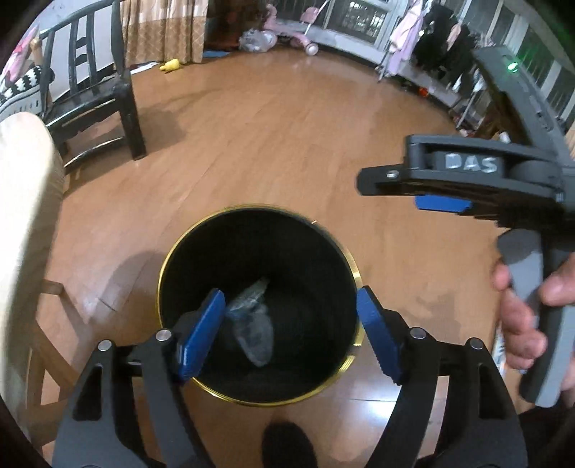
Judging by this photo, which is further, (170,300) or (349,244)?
(349,244)

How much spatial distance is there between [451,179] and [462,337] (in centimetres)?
76.7

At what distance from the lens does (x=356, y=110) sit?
3.615 ft

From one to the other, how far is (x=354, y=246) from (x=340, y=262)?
337 mm

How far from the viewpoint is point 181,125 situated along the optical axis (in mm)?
734

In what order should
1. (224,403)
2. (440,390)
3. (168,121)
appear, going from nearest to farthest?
(224,403) < (440,390) < (168,121)

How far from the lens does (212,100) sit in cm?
86.7

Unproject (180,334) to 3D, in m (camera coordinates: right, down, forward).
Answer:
(-0.042, 0.039, 0.072)

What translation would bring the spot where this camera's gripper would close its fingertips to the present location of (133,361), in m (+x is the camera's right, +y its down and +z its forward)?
(-0.057, 0.013, -0.074)

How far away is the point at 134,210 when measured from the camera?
1.679 feet

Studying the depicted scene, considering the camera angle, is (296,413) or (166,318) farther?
(296,413)

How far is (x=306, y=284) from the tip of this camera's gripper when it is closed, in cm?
26.9

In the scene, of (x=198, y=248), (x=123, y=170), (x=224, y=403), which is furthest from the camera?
(x=123, y=170)

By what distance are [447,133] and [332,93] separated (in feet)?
3.988

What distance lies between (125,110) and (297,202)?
0.631 m

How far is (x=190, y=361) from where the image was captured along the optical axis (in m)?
0.064

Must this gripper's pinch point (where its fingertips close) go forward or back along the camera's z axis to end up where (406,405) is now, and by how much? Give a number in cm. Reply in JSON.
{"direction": "back", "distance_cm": 9.1}

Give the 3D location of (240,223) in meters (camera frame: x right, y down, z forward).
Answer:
(-0.064, -0.014, 0.295)

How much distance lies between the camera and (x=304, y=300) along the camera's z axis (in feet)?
1.349

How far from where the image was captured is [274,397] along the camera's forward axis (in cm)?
18.8

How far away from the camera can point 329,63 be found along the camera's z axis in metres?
1.687

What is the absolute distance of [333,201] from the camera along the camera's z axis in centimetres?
66.3

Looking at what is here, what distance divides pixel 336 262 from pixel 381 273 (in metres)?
0.348

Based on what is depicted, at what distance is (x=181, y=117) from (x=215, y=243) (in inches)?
30.11

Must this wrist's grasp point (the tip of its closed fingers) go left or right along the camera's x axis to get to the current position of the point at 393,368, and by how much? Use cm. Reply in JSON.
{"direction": "right", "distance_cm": 3.6}

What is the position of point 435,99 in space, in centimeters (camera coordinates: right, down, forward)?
(192.1, -174.0, 200.6)

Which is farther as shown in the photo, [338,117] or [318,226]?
[338,117]
